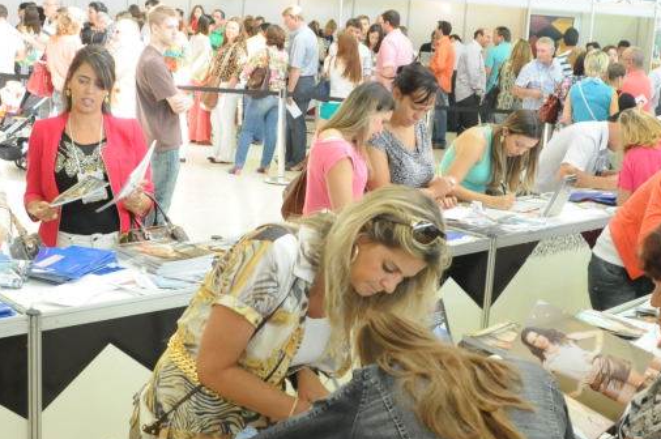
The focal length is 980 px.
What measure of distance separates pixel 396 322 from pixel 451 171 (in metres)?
3.38

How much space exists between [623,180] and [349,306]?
270 centimetres

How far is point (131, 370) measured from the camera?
3141 millimetres

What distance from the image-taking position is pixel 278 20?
45.5 feet

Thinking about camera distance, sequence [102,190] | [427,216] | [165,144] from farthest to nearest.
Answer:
[165,144] → [102,190] → [427,216]

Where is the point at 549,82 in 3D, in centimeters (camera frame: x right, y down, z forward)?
(212, -132, 943)

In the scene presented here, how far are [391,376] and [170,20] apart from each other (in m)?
5.98

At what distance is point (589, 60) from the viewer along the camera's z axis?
7601 millimetres

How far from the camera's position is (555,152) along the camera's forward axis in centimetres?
543

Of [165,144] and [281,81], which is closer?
[165,144]

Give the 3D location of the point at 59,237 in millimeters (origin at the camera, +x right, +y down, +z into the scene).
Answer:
(-990, 63, 3614)

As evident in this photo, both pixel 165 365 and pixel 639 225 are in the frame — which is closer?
pixel 165 365

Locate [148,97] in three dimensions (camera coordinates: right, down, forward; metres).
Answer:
(-1.12, -0.76, 6.06)

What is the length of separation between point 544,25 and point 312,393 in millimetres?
11290

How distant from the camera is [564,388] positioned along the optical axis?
2.44 m

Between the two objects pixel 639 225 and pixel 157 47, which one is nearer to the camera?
pixel 639 225

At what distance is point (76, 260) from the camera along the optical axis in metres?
3.24

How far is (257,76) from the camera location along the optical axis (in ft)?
31.5

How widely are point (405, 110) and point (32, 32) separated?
667 centimetres

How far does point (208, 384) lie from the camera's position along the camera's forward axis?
2127 millimetres

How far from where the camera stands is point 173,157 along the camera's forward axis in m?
6.10

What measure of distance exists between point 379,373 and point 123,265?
2.03 meters

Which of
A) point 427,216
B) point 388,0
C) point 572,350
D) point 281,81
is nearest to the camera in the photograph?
point 427,216
